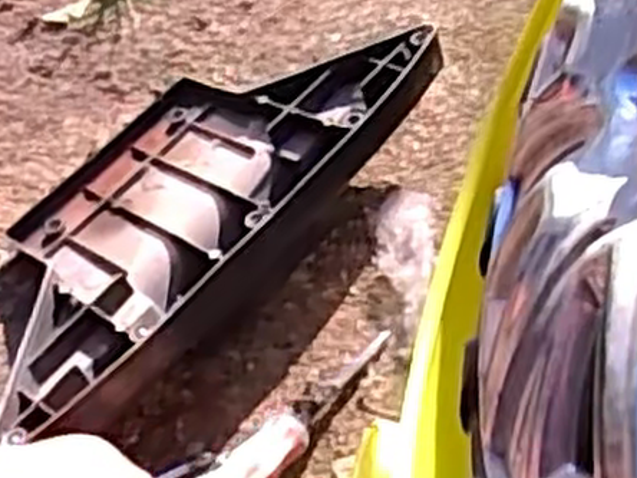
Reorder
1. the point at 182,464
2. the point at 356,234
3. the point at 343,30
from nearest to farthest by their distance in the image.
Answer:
the point at 182,464 < the point at 356,234 < the point at 343,30

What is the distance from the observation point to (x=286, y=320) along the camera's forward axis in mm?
625

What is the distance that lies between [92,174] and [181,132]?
6.0 cm

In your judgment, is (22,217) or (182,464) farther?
(22,217)

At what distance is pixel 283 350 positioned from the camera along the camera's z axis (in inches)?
24.11

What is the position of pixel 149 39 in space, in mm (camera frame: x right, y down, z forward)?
(-115, -136, 730)

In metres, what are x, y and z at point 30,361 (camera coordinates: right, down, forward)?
(-0.149, 0.062, 0.570)

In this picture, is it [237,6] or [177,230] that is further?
[237,6]

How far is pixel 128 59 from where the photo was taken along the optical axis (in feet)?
2.369

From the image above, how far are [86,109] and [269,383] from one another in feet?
0.758

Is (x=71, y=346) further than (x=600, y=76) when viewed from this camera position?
Yes

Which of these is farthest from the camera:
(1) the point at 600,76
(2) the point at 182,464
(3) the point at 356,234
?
(3) the point at 356,234

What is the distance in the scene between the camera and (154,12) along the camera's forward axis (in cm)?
74.3

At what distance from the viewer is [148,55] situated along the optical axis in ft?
2.371

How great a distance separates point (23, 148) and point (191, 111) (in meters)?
0.112

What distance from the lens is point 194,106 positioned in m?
0.682

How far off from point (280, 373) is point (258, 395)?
0.017 m

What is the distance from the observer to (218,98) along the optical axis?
67.8cm

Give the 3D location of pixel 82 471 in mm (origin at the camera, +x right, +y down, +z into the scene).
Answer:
(-96, 94, 449)

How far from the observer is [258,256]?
58.4cm

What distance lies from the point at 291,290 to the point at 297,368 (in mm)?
51

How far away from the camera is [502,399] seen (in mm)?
158

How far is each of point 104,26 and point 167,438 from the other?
296 mm
